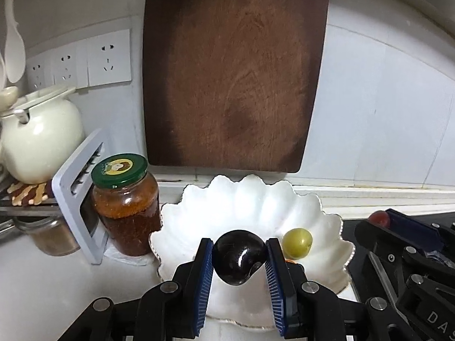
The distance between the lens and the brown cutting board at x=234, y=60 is 29.3 centimeters.
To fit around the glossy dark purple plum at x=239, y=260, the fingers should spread 2.9 centimeters.
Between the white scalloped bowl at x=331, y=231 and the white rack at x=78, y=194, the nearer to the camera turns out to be the white rack.
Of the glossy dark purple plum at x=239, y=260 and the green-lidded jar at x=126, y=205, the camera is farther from the green-lidded jar.
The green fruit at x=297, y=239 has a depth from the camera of 32.7 centimeters.
